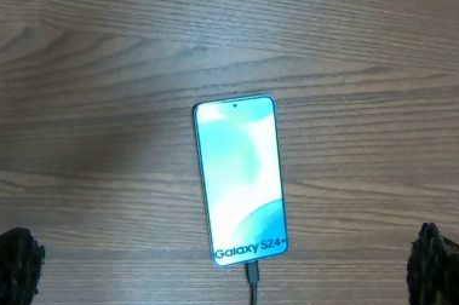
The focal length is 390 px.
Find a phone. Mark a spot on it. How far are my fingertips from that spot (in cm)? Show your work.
Where the fingertips would meet: pixel (224, 251), depth ≈ 9.5 cm
Phone: pixel (235, 122), depth ≈ 36.1 cm
Ahead = object depth − fingertip depth = 36.1 − 9.5 = 26.6 cm
Right of the fingertips ≈ 0.7 cm
Down from the fingertips ≈ -2.4 cm
Straight-line distance = √(ahead² + right² + down²) = √(26.6² + 0.7² + (-2.4)²) = 26.7 cm
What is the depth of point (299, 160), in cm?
38.8
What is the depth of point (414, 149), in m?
0.415
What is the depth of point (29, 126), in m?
0.334
